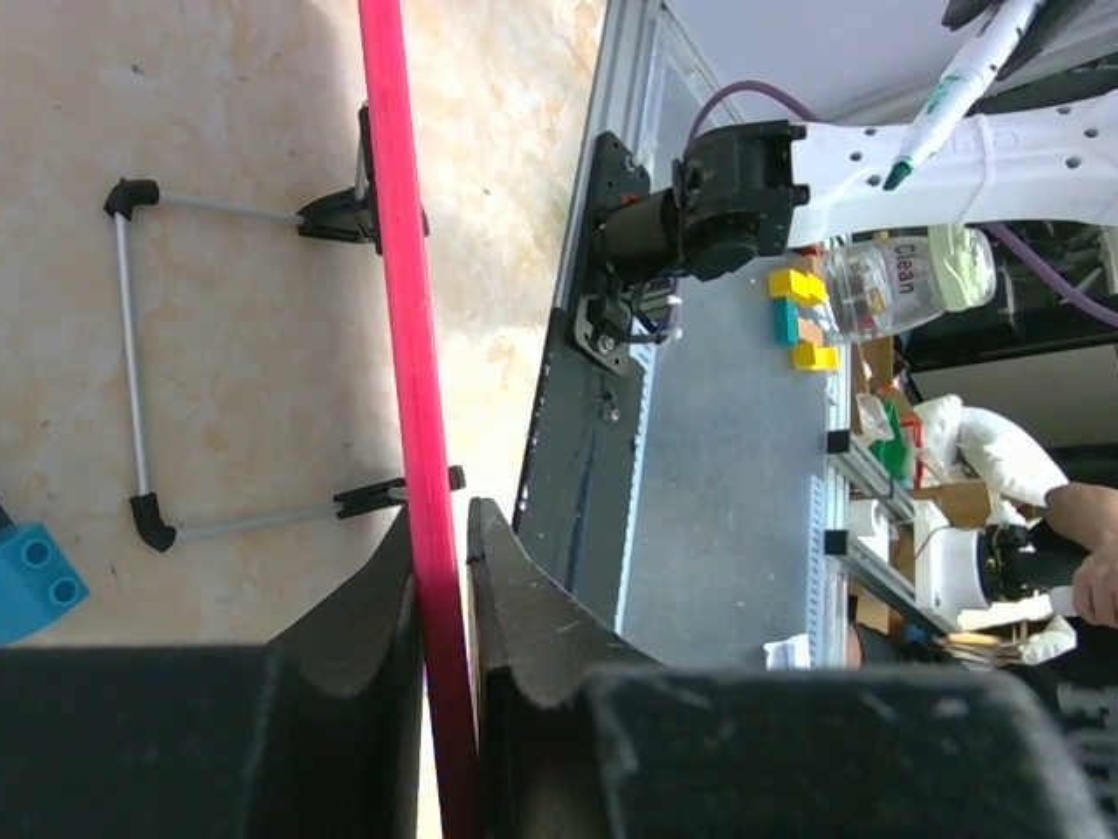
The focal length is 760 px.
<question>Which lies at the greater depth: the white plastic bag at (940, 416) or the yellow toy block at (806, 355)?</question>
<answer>white plastic bag</answer>
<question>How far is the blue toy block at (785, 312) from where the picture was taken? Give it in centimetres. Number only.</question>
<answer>83.3</answer>
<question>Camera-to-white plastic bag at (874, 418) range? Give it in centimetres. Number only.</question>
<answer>161.6</answer>
